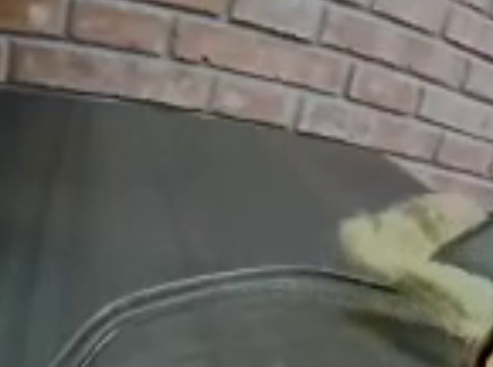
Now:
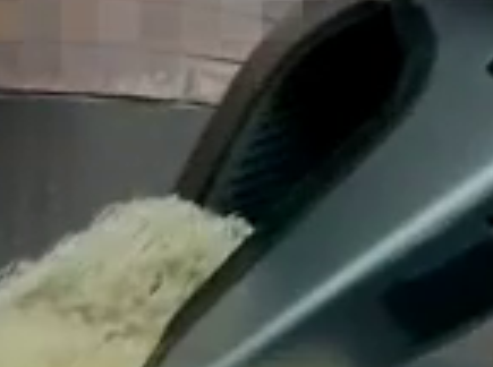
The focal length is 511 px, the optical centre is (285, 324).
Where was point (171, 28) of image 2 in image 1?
[201, 39]
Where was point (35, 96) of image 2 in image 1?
[59, 94]
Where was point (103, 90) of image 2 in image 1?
[127, 93]
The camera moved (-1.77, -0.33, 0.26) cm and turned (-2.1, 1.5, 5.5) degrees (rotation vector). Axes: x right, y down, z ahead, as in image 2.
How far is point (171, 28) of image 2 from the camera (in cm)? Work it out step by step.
Same point in image 1: (201, 39)
Lens distortion: too large to triangulate
Depth ≈ 55.5 cm
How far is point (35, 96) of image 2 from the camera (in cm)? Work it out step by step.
Same point in image 1: (59, 94)
Lens distortion: too large to triangulate
Depth ≈ 53.8 cm
